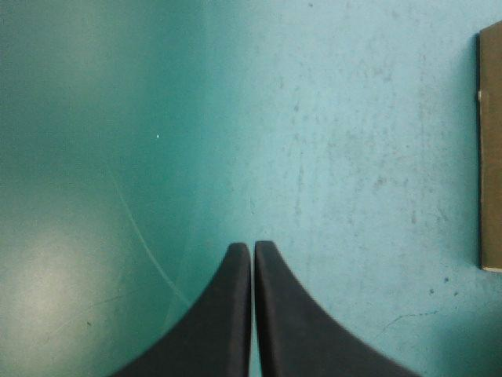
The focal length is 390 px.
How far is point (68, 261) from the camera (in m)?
0.239
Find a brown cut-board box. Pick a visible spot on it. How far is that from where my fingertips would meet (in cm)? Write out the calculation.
Where the fingertips would meet: at (252, 271), depth ≈ 12.0 cm
Brown cut-board box: at (490, 37), depth ≈ 29.2 cm
Ahead = object depth - fingertip depth = 29.2 - 12.0 = 17.2 cm
Right of the fingertips ≈ 18.0 cm
Down from the fingertips ≈ -13.0 cm
Total distance = √(ahead² + right² + down²) = √(17.2² + 18.0² + (-13.0)²) = 28.1 cm
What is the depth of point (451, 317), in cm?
26.6
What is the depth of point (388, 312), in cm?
26.2
